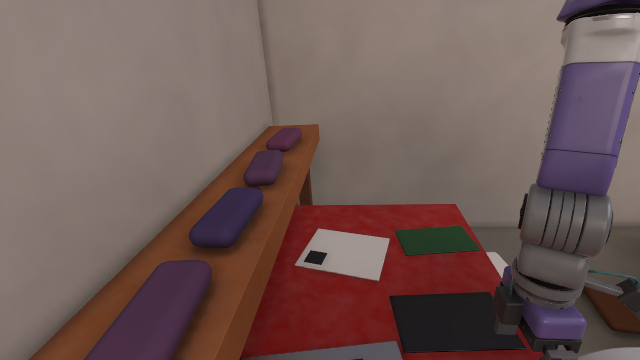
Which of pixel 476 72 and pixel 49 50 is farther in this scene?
pixel 476 72

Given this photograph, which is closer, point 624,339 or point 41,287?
point 41,287

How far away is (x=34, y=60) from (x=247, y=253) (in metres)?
0.442

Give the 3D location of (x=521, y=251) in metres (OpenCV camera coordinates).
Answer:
(0.230, 0.081, 0.354)

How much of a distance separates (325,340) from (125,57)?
679 millimetres

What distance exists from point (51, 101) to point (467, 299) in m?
0.834

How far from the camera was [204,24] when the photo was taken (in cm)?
93.7

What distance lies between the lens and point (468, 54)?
56.95 inches

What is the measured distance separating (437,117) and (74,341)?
157.5 centimetres

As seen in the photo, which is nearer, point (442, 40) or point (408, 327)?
point (408, 327)

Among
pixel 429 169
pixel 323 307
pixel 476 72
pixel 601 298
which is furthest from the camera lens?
pixel 429 169

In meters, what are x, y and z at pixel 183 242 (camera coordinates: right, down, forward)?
(-0.290, 0.133, 0.660)

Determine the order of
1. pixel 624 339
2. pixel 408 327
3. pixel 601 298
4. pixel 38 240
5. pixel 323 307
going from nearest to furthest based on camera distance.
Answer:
pixel 38 240
pixel 408 327
pixel 323 307
pixel 624 339
pixel 601 298

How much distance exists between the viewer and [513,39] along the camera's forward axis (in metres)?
1.404

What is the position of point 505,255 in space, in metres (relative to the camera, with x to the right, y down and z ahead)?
(0.929, 0.378, 1.554)

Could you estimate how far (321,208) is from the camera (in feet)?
3.573

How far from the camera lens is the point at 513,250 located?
1585 millimetres

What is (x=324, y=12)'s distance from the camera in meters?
1.438

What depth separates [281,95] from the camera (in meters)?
1.612

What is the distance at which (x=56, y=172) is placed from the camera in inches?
18.39

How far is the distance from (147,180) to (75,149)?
17.8cm

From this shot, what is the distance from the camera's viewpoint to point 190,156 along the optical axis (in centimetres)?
84.4

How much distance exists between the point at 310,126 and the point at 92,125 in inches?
42.22
